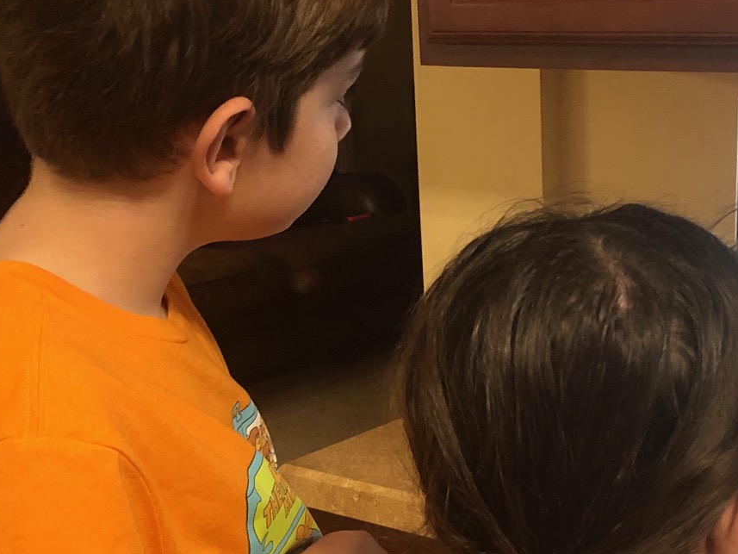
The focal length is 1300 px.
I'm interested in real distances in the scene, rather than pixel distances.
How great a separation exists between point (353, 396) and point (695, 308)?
4.11m

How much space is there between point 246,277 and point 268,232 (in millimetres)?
3551

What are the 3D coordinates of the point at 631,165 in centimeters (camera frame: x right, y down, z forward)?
(35, -15, 171)

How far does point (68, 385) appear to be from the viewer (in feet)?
2.35

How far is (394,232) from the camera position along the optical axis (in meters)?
5.02

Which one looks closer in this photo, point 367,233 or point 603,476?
point 603,476

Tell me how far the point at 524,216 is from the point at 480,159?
1046 mm

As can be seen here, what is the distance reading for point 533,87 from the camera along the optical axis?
170cm

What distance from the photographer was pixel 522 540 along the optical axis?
660mm

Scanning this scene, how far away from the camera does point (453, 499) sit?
0.68 m

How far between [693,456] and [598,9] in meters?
0.73

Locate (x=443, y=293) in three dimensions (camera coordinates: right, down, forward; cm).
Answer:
(4, 1, 70)

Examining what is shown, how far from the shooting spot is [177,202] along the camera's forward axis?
0.82 m

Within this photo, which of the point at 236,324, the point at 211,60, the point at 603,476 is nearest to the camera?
the point at 603,476

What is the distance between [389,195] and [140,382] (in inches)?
179

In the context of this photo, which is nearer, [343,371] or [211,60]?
[211,60]

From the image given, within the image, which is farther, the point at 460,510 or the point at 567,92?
the point at 567,92

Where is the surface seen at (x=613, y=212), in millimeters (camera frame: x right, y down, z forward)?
(134, -36, 705)

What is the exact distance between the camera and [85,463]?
0.69 m

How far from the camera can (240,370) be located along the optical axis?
4.54 m

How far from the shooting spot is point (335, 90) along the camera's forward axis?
84 centimetres

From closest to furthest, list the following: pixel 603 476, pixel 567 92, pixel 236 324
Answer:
pixel 603 476, pixel 567 92, pixel 236 324

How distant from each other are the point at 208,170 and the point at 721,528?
1.22ft
